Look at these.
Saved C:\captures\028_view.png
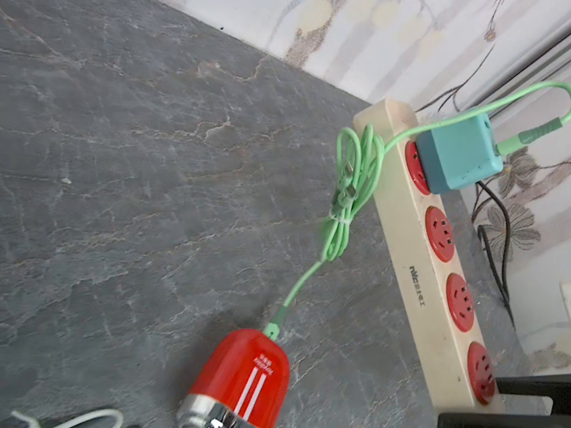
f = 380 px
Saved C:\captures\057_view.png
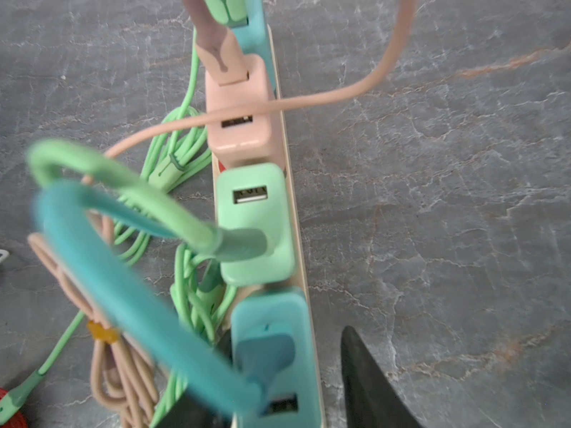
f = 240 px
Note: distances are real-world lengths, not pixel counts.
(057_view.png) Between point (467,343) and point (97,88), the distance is 31 cm.
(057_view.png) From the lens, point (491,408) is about 13 cm away.
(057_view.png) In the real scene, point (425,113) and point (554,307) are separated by 13 cm, point to point.
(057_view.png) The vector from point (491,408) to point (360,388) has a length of 12 cm.
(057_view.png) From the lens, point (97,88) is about 20 cm away.
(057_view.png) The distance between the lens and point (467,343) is 14 cm.
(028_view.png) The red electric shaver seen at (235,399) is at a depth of 21 cm.
